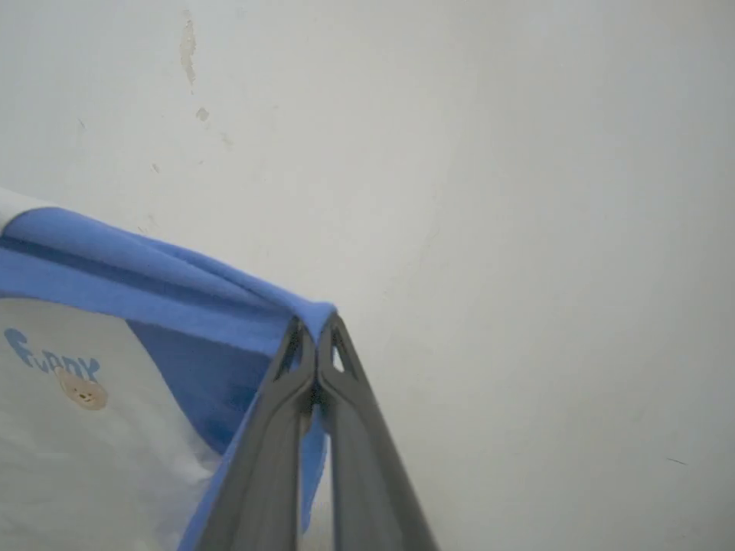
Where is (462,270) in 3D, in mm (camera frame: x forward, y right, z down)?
(520, 123, -7)

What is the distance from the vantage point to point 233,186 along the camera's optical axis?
509 mm

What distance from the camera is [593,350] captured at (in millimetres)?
533

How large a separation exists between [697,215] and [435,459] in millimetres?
470

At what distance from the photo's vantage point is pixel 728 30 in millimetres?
471

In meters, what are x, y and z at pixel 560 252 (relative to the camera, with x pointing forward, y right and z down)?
(0.517, 0.244, -0.030)

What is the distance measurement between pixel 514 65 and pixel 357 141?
21.5cm

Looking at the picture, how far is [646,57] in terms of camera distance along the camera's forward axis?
0.479 m

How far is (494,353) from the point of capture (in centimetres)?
53.7

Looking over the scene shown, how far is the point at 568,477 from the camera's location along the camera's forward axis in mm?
579

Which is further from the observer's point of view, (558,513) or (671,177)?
(558,513)

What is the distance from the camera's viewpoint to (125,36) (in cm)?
49.1

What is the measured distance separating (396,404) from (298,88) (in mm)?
462

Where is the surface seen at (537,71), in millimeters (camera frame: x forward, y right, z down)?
(491, 209, -254)

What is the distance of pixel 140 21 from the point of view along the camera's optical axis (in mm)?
490

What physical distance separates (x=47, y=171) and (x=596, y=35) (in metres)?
0.771

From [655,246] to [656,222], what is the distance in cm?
3.0

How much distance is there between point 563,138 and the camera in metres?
0.500

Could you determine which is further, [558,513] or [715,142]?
[558,513]
